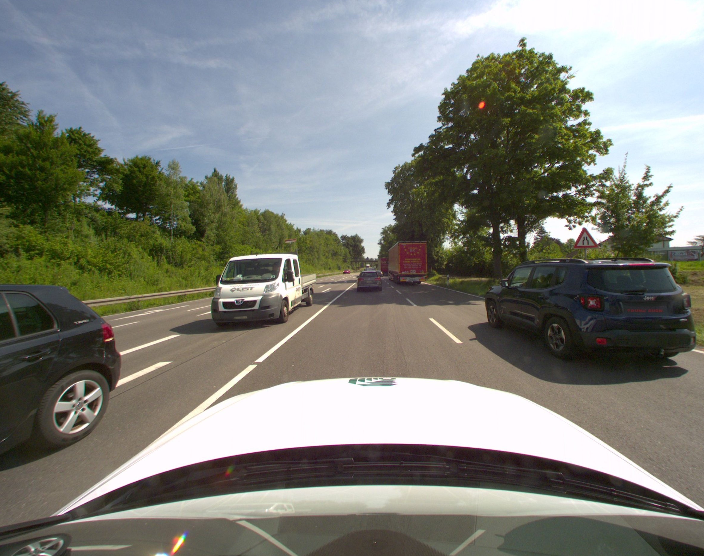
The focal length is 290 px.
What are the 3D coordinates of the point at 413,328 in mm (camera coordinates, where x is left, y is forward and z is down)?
(-1558, 7343, 1253)

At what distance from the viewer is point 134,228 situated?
96.3ft

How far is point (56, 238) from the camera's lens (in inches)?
930

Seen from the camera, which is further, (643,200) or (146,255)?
(146,255)

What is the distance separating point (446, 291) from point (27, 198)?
102 ft

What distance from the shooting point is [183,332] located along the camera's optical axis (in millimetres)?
8213

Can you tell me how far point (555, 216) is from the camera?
2317 centimetres

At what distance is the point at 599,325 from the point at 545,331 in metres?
1.26

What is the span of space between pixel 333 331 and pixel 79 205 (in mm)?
35786

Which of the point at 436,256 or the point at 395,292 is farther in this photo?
the point at 436,256

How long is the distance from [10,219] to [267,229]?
4438cm

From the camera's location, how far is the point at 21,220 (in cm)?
2149

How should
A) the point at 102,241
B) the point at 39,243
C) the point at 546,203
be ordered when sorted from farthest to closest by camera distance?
the point at 102,241 → the point at 39,243 → the point at 546,203

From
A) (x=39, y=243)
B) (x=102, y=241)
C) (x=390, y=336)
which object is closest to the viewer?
(x=390, y=336)

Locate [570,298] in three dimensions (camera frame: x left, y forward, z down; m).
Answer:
(-3.42, 4.36, 0.31)

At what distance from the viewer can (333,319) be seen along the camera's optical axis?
918 cm

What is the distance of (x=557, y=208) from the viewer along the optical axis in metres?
17.4

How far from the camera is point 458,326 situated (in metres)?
7.49

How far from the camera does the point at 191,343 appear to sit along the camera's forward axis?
22.3 feet

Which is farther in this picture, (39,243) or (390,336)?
(39,243)

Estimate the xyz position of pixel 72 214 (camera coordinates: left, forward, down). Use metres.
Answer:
(23.84, 26.15, -5.42)

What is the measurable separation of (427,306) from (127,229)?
3146cm

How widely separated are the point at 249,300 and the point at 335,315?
2.83 meters
